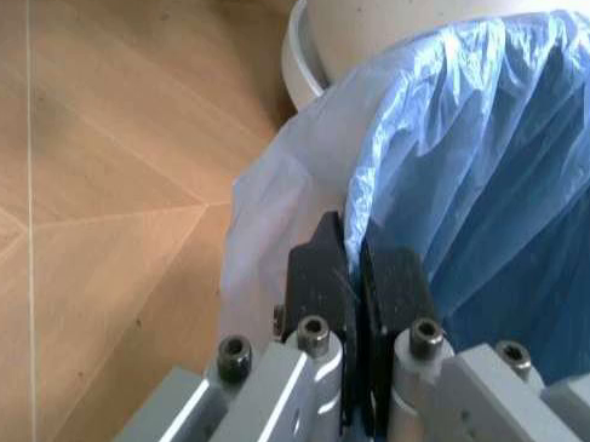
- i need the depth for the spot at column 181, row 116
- It's about 24.1 in away.
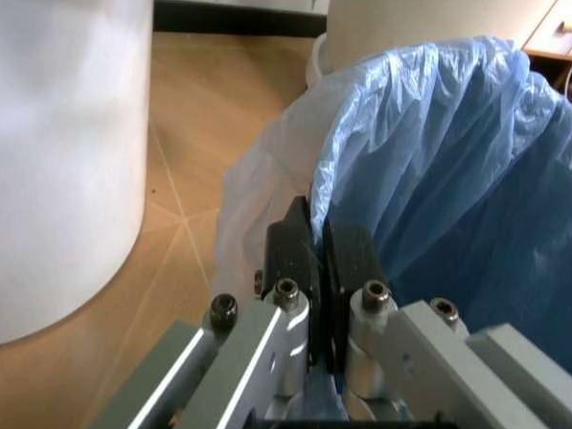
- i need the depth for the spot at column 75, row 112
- It's about 10.0 in away.
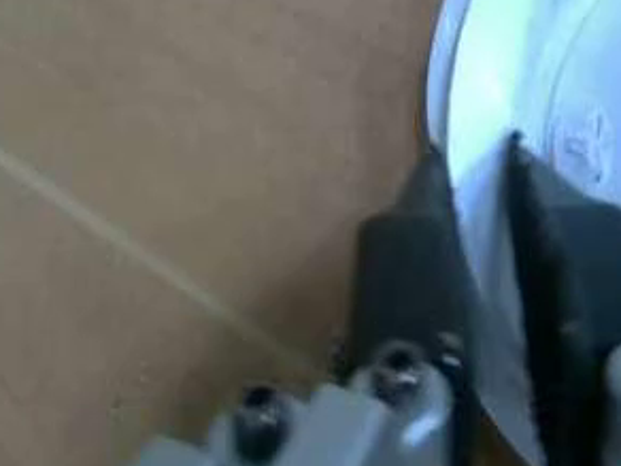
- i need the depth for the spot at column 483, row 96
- It's about 5.4 in away.
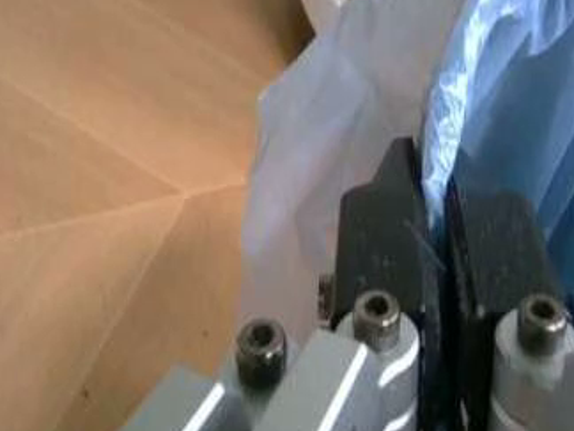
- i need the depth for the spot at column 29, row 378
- It's about 17.6 in away.
